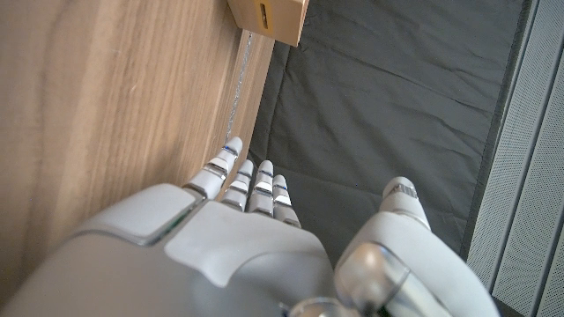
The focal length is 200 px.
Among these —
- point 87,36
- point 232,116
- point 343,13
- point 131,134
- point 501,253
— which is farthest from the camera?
point 501,253

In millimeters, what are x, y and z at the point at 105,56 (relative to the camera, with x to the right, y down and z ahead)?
(-96, -54, 105)

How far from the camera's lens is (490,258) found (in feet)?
3.93

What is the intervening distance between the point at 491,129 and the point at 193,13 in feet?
3.15

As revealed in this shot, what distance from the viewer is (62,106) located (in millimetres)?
91

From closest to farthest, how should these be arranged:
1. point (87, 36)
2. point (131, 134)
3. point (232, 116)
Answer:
1. point (87, 36)
2. point (131, 134)
3. point (232, 116)

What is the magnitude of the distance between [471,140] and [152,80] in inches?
36.40

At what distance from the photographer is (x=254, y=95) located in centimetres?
49.8

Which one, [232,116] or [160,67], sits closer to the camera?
[160,67]

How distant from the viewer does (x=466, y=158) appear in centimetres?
68.3

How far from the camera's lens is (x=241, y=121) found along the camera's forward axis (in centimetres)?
43.5

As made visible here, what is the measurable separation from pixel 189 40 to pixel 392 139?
0.66 meters

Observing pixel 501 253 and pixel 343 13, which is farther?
pixel 501 253

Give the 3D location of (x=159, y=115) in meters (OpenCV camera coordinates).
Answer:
(-0.103, -0.037, 0.160)

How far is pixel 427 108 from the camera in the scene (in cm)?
66.7

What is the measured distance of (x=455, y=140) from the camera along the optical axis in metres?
0.68

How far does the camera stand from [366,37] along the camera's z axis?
64.4 cm

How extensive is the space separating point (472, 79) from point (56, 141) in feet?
3.28

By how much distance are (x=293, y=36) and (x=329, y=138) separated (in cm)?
41.5

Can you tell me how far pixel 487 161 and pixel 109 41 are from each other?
1.00m

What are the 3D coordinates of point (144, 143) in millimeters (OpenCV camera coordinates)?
(-109, -16, 151)

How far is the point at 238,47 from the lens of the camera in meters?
0.30
